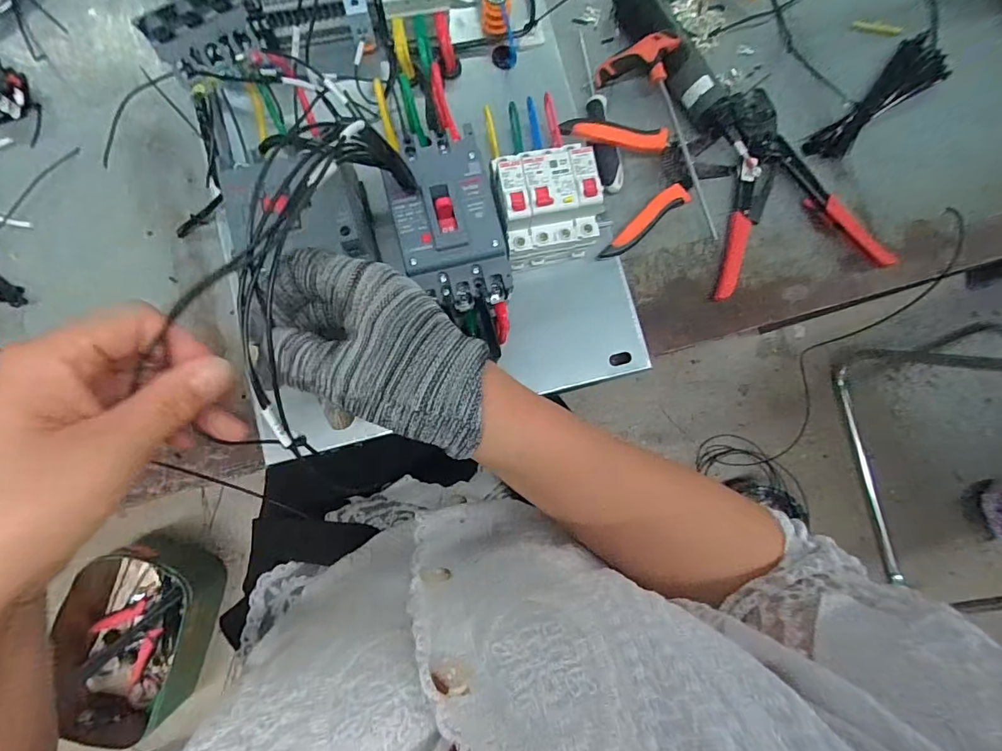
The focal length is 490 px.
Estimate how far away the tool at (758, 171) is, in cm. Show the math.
Opposite edges: (729, 93), (729, 297)
Physical size across the view ≈ 18.4 cm
Apparent size = 297 - 93 = 204 px
Depth = focal length × physical size / apparent size = 490 × 18.4 / 204 = 44.2 cm
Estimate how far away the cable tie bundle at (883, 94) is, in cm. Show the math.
Opposite edges: (803, 152), (939, 49)
Physical size across the view ≈ 16.0 cm
Apparent size = √((939 - 803)² + (152 - 49)²) = 171 px
Depth = focal length × physical size / apparent size = 490 × 16.0 / 171 = 45.8 cm
